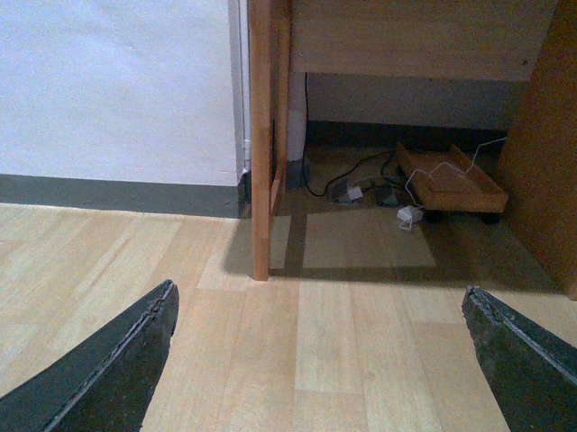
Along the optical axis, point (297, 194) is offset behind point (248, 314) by 47.7cm.
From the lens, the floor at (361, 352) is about 69.2cm away.
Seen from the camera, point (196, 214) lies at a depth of 118.6cm.
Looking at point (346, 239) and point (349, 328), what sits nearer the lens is point (349, 328).
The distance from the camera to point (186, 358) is 67.5cm.
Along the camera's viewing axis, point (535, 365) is 7.5cm out.
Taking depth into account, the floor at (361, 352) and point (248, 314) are 24.6cm apart.
